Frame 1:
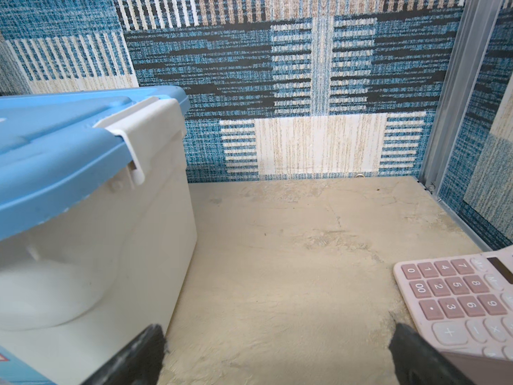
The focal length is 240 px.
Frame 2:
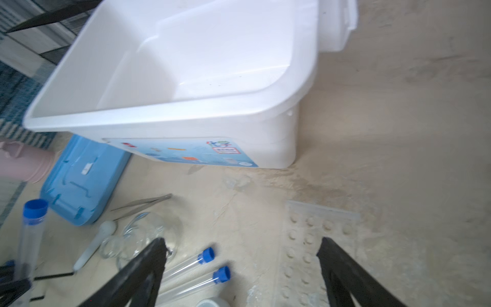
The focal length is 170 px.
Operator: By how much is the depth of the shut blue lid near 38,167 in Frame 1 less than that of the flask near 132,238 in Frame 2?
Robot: 5.1 in.
